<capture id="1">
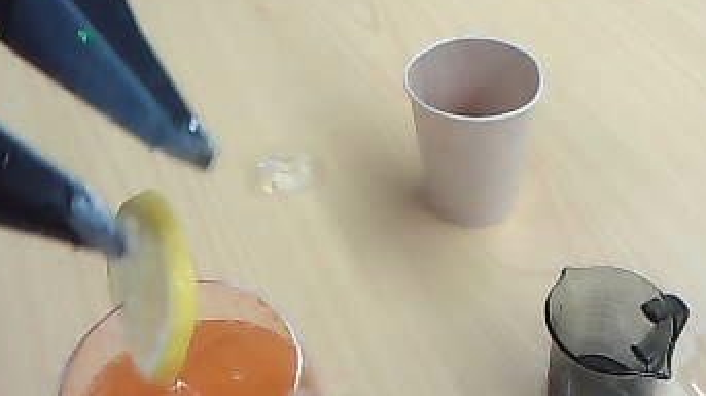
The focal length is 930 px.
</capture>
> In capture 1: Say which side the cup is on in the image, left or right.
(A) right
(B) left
A
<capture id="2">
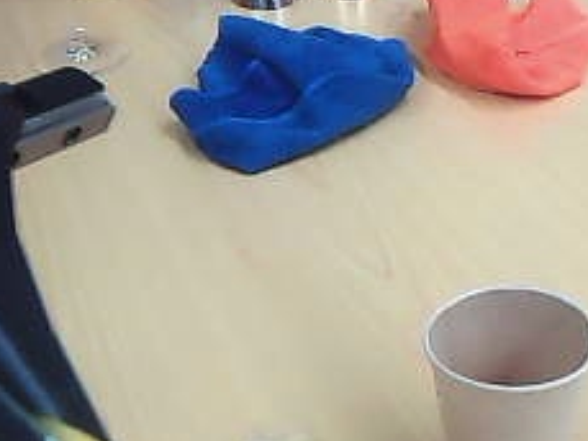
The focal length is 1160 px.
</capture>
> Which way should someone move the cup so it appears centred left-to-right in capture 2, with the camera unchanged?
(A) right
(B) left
B
